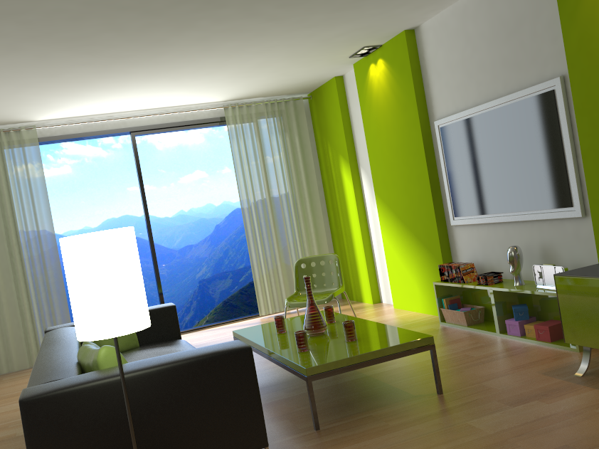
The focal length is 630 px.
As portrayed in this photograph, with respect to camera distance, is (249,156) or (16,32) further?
(249,156)

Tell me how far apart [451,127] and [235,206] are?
8713mm

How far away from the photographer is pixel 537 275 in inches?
176

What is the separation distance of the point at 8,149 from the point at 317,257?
3.57 meters

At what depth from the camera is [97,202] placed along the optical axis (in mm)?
13019

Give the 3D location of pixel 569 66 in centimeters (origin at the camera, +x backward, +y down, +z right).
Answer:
(-399, -99, 169)

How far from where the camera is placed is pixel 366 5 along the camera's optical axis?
4773mm

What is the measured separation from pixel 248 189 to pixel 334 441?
15.5ft

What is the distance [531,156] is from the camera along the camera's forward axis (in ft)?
14.9

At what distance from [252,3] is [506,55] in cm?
189

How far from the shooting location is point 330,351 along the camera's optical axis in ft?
12.2

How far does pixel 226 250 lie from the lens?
13.7 meters

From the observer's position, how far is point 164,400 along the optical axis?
2.74 m

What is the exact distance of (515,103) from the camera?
4.61 meters

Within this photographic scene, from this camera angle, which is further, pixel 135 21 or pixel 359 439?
pixel 135 21

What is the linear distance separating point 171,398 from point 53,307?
455cm

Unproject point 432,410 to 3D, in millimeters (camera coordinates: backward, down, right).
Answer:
(-3437, 1014, 725)

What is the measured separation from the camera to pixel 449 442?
2.98 meters

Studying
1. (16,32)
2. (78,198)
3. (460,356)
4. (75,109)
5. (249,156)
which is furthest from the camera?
(78,198)

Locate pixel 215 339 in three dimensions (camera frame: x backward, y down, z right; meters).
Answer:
(-6.67, 1.22, -0.90)

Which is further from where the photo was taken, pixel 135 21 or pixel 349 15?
pixel 349 15

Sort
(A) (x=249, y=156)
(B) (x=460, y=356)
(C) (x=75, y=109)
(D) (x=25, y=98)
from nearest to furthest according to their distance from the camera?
(B) (x=460, y=356) → (D) (x=25, y=98) → (C) (x=75, y=109) → (A) (x=249, y=156)

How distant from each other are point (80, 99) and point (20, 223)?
5.17 feet
